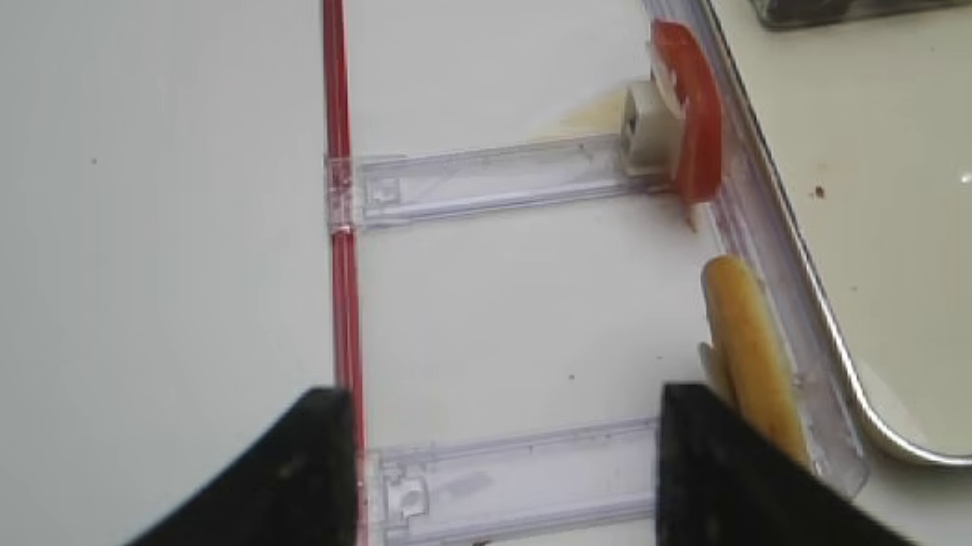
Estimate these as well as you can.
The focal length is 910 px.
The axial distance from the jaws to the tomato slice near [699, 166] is 25 centimeters.
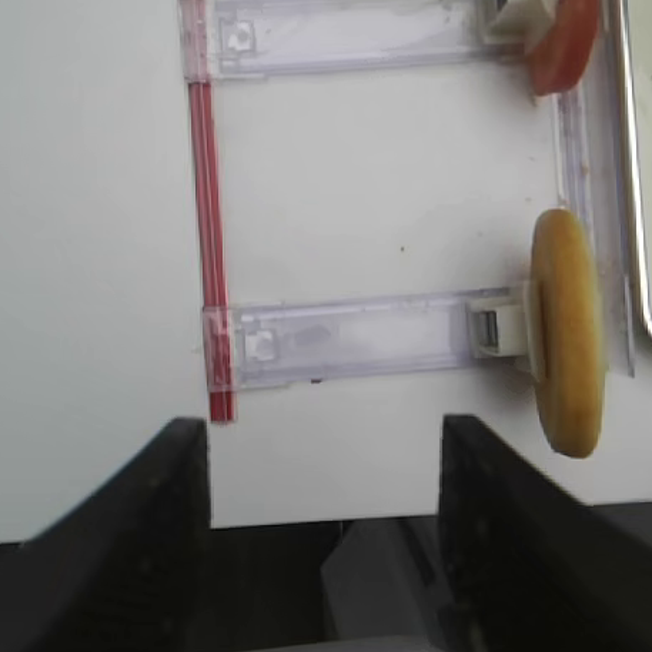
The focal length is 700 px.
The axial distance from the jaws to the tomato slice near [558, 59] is 19 centimeters.
